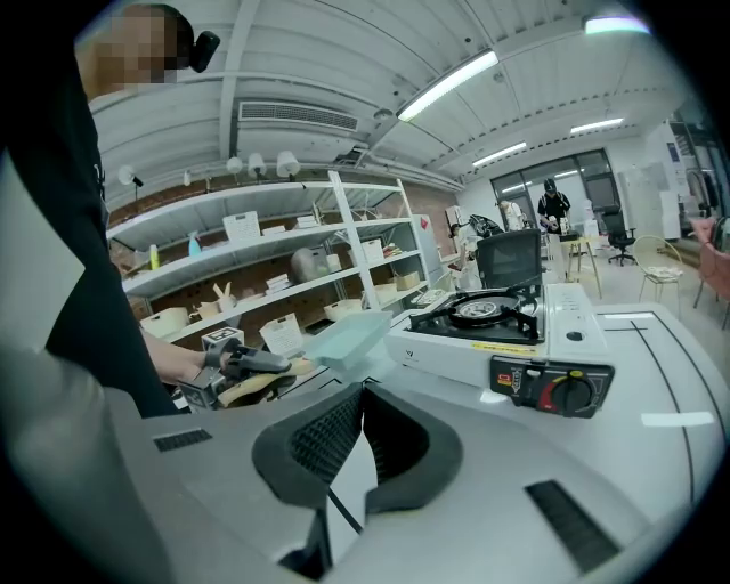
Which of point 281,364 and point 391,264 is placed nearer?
point 281,364

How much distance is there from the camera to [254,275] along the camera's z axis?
160.0 centimetres

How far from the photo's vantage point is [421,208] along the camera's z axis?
343.6cm

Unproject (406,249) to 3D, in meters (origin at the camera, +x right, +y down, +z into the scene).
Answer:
(0.582, -0.664, 2.347)

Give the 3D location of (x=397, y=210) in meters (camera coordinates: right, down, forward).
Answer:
(0.595, -1.592, 2.970)

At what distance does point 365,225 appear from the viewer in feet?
5.392

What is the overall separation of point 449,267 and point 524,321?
3050 millimetres

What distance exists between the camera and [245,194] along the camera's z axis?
1.041 m

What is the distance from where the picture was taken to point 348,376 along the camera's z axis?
1.186 feet

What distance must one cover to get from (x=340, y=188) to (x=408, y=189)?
2.438 metres

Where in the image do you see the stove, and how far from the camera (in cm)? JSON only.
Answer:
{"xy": [502, 333], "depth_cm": 18.9}

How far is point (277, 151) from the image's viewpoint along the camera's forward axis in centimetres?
147.2

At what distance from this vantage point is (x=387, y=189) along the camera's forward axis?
187.2 cm

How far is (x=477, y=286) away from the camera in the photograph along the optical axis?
322.3cm

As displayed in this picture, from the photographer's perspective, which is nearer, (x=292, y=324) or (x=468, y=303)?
(x=468, y=303)

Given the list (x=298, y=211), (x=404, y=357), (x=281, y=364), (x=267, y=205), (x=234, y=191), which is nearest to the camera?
(x=281, y=364)

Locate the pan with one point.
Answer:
(351, 338)

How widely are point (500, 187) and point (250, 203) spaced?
235.00 inches

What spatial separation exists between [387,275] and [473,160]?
3.745 metres
